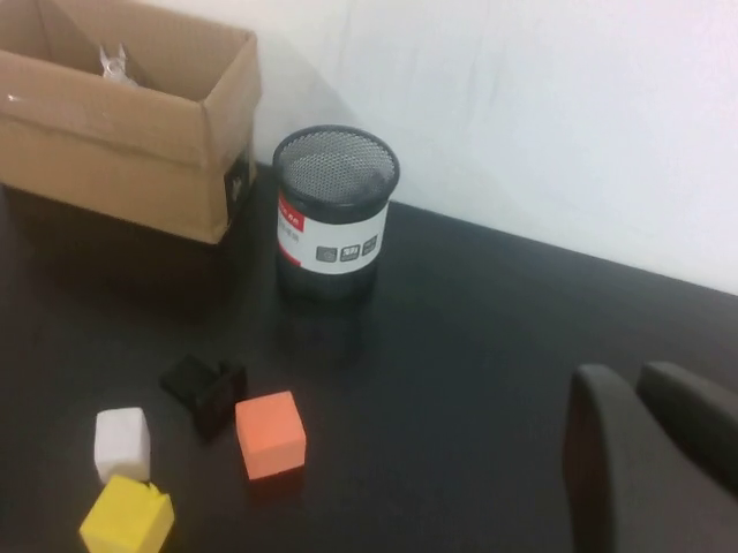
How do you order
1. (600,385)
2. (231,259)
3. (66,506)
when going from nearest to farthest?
(600,385)
(66,506)
(231,259)

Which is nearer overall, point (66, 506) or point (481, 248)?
point (66, 506)

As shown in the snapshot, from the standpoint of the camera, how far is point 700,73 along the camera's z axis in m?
0.481

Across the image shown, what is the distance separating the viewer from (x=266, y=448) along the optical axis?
423 mm

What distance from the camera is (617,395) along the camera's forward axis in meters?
0.101

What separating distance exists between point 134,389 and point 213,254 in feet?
0.469

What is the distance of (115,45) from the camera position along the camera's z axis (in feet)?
1.877

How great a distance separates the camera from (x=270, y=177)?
653mm

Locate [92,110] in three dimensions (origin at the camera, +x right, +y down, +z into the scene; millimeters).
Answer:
(-181, -119, 475)

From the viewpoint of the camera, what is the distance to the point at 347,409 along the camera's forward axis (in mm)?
489

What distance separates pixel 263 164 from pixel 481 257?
8.87 inches

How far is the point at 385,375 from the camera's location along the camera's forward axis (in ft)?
1.692

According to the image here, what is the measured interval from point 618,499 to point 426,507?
0.397 metres

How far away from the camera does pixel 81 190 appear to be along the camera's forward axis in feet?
1.809

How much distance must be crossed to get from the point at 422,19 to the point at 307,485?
339 millimetres

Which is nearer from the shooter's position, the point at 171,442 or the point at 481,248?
the point at 171,442

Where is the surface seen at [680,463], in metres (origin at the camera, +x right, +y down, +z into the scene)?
(0.038, 0.021, 0.082)

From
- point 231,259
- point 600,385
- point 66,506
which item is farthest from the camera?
point 231,259

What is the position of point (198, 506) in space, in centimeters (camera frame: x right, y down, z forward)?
(-9.7, 13.5, 42.3)

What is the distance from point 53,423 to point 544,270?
1.372 feet

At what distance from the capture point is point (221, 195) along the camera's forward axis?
21.59 inches

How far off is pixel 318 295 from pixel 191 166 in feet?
0.451

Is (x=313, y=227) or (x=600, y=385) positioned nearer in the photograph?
(x=600, y=385)
